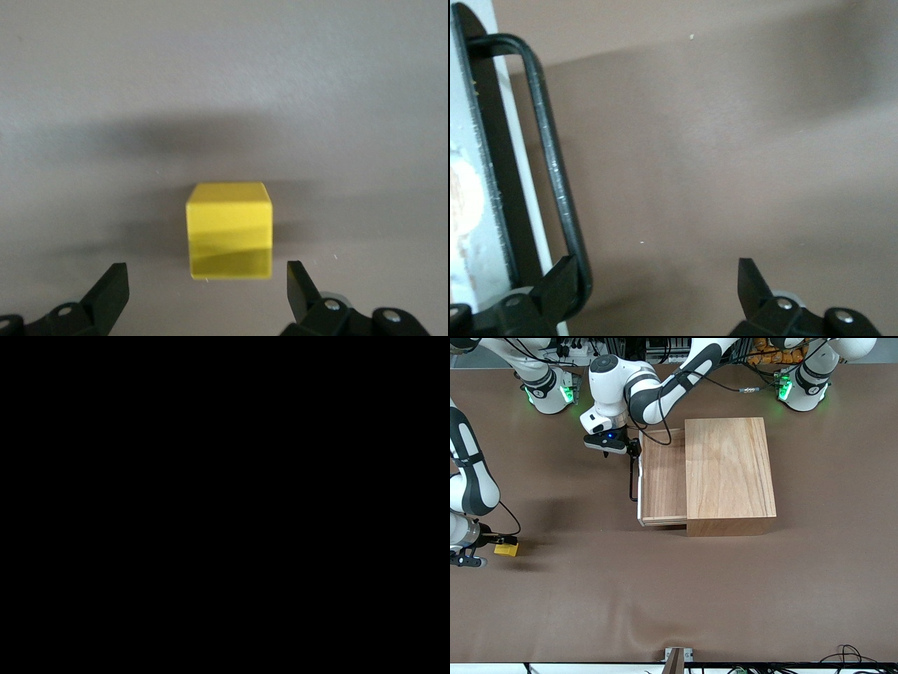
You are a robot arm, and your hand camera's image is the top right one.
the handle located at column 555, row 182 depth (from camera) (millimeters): 148
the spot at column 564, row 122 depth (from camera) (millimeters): 302
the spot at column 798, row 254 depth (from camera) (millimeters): 296
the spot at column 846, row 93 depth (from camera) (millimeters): 309
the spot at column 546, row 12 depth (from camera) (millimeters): 311
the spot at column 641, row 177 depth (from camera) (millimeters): 299
